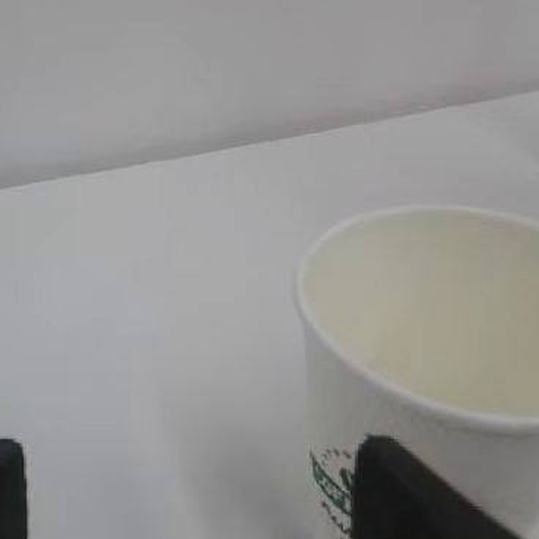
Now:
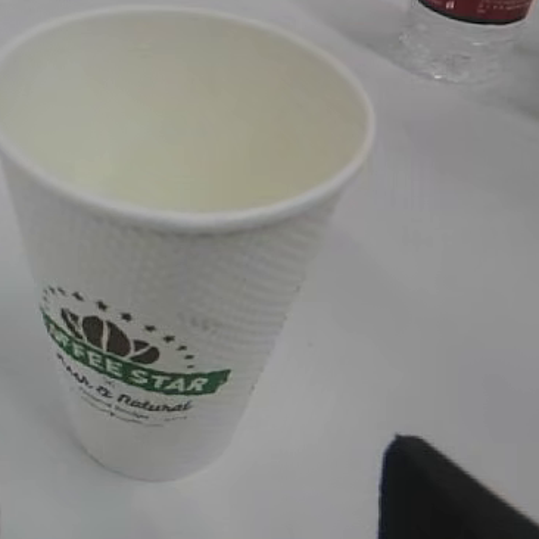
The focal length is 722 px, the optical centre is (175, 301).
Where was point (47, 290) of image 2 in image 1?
[330, 451]
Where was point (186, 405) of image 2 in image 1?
out of view
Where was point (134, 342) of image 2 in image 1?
hidden
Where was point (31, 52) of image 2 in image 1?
[330, 248]
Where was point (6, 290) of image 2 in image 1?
[256, 424]
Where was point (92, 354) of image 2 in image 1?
hidden
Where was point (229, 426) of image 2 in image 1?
out of view
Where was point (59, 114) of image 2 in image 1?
[344, 294]
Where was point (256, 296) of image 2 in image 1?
[533, 484]
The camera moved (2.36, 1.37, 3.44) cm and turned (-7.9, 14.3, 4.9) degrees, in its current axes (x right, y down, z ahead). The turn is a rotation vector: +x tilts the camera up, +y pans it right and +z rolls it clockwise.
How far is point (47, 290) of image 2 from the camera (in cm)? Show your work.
In image 1: (330, 451)
Lens distortion: small
Without the rotation = (330, 451) rotated by (7.9, -14.3, -4.9) degrees = (154, 341)
Shift in x = 154 − 47 = 107 px
Pixels from centre = 154 − 175 = -21 px
Depth = (focal length × move right − pixels from centre × move ahead) / shift = (722 × 2.36 − (-21) × 3.44) / 107 = (1703.92 − (-72.24)) / 107 = 1776.16 / 107 = 16.6 cm
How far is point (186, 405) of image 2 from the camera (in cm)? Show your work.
In image 1: out of view, so can't triangulate
Estimated depth ≈ 19.0 cm
